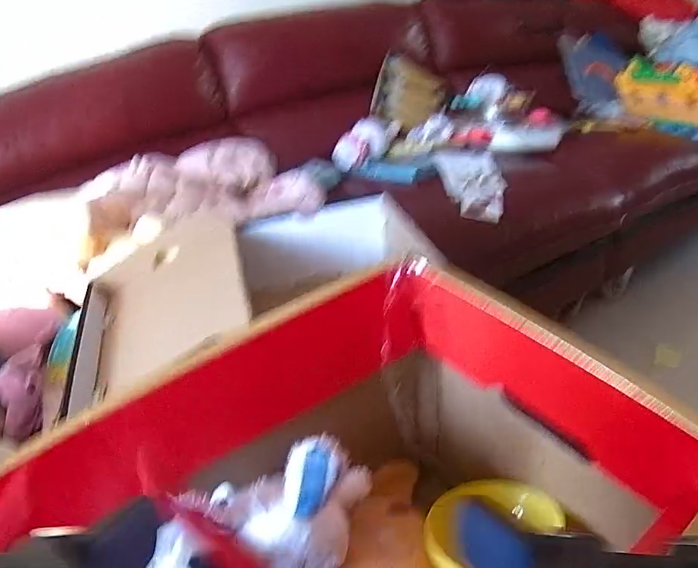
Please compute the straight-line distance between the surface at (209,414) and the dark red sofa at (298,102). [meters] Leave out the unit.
1.3
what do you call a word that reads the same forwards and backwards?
It's called a palindrome, like "level".
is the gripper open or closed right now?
It looks open, with a wide gap between the two jaws at the bottom of the view.
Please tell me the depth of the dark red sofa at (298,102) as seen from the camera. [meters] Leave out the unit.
1.5
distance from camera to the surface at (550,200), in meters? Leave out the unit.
1.3
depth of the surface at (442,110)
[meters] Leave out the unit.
1.6
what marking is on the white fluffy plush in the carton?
a blue and white patch
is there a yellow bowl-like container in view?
Yes, there's one at the lower right, inside the carton.
